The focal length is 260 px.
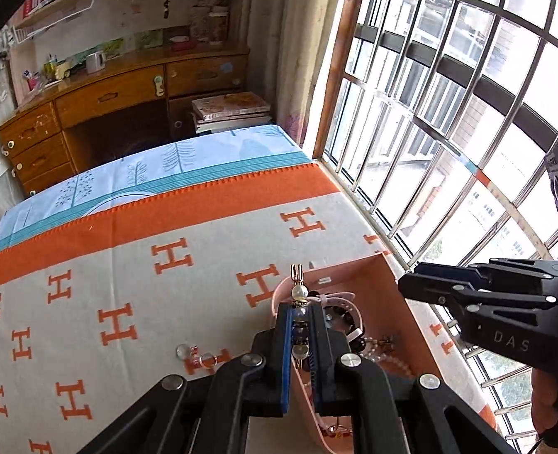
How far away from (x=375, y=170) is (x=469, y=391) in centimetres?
76.4

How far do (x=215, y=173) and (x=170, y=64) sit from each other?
0.74m

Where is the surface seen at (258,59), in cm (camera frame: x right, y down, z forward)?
(-9.3, -68.9, 88.5)

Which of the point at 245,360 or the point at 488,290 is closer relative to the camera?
the point at 245,360

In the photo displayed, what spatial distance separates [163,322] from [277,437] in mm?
160

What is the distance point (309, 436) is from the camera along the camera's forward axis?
17.1 centimetres

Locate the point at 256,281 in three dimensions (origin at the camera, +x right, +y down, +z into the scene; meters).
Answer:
(-0.025, 0.060, 0.276)

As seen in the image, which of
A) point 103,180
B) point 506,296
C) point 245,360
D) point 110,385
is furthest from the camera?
point 103,180

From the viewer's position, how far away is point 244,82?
0.97 metres

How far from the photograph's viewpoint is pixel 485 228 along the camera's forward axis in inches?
17.91

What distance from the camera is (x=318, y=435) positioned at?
14.3 centimetres

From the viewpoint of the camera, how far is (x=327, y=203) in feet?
1.21

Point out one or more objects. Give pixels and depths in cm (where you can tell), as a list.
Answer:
- small ringed trinket [204,359]: 21.4 cm
- beaded earring [298,297]

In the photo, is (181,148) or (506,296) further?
(181,148)

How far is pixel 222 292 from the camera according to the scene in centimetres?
26.3

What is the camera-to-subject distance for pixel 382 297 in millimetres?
257

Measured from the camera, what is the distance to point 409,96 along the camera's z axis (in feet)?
1.92

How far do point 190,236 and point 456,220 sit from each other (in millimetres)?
608
